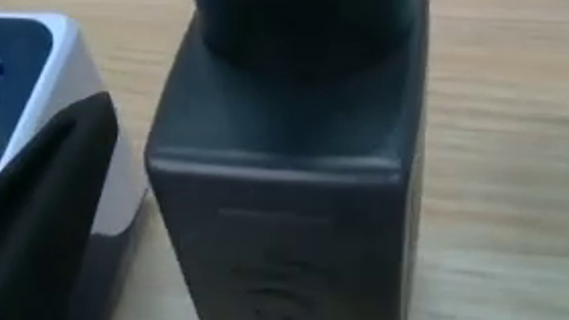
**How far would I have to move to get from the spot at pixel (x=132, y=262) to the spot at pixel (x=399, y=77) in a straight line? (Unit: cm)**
14.9 cm.

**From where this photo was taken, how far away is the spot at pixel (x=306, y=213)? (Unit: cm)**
9.1 cm.

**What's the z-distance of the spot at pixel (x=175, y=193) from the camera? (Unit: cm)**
9.3 cm.

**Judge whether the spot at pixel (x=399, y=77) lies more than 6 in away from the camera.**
No.

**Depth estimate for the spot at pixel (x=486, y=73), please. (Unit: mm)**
276 mm.

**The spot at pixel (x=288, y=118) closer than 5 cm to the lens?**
No.

